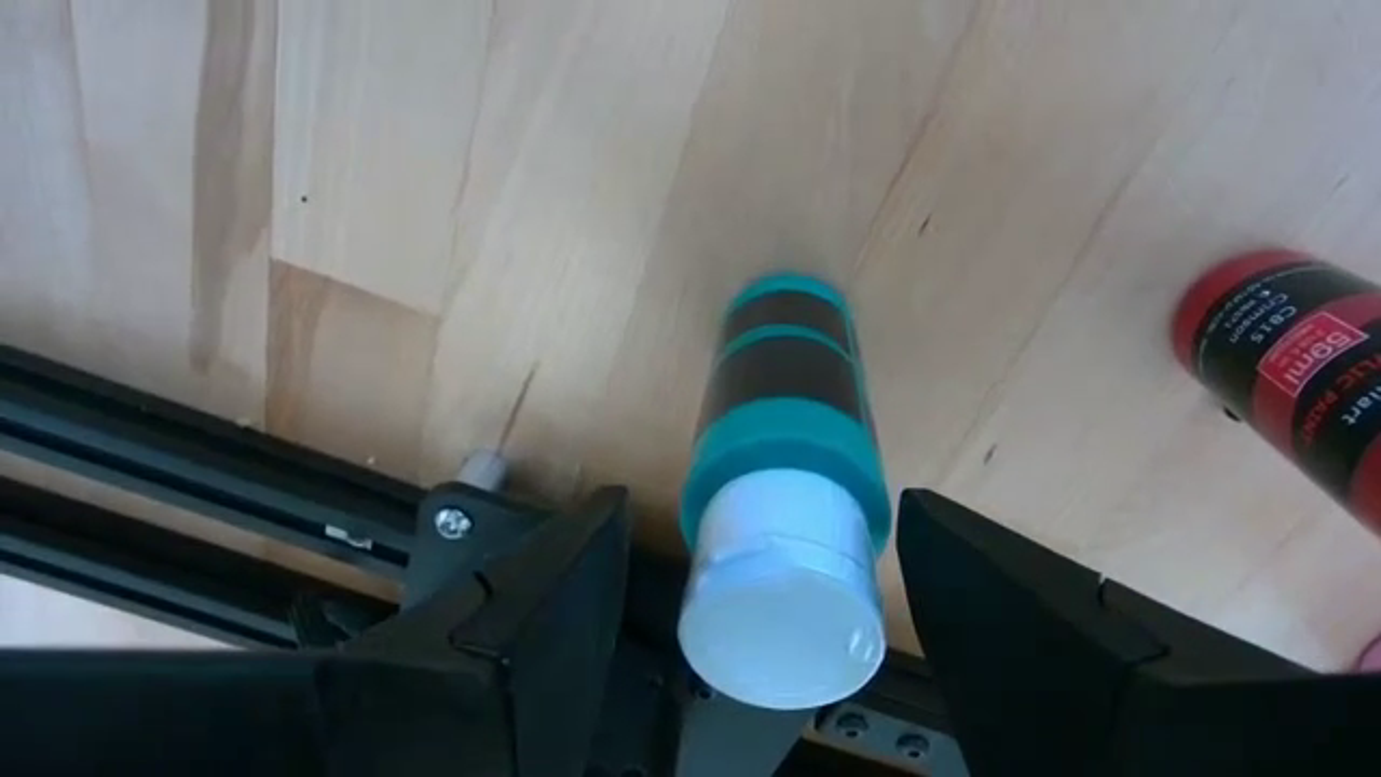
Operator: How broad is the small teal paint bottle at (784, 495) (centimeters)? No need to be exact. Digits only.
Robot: 3
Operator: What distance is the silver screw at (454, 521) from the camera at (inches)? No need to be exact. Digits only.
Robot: 7
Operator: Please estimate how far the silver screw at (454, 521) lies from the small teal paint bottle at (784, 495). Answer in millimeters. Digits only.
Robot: 118
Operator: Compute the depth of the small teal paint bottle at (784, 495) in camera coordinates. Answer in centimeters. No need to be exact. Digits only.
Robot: 10
